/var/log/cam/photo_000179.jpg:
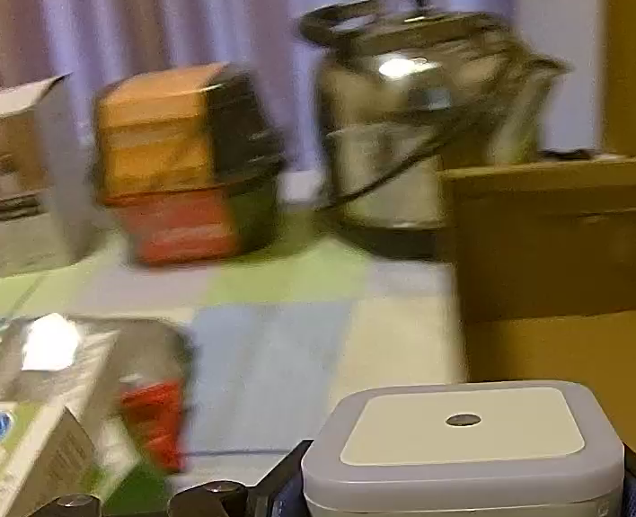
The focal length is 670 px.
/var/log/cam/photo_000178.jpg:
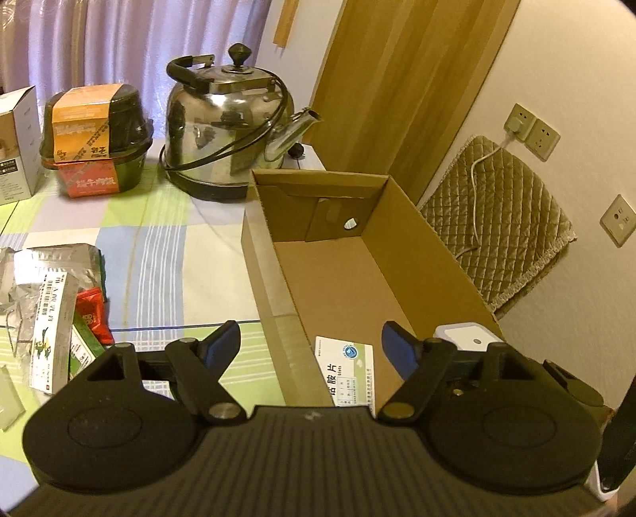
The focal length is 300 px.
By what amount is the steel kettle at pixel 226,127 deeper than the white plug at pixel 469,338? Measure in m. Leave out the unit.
0.177
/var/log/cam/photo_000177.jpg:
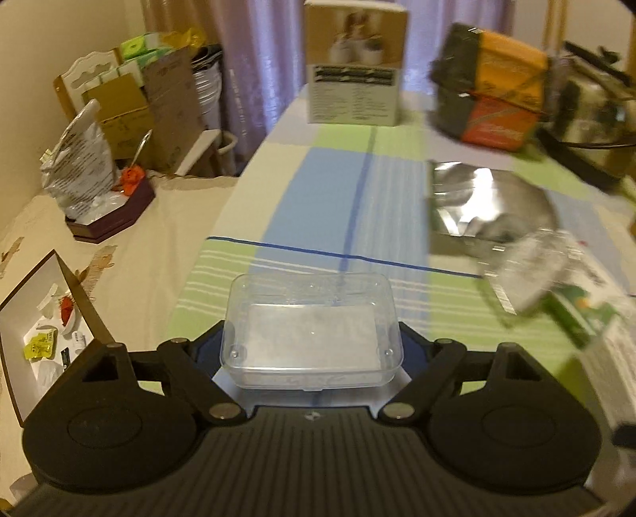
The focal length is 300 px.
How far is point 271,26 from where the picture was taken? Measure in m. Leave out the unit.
1.032
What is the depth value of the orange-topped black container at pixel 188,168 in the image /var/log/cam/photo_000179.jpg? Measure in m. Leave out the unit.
0.592
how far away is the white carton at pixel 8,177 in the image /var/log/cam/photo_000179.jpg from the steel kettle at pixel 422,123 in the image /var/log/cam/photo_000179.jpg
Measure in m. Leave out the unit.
0.425
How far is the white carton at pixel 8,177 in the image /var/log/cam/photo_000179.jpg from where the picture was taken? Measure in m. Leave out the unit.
0.651
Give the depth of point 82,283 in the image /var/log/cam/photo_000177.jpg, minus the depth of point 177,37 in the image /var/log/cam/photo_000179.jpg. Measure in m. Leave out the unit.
-1.003
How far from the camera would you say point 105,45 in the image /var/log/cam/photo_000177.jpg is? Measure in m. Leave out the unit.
0.975
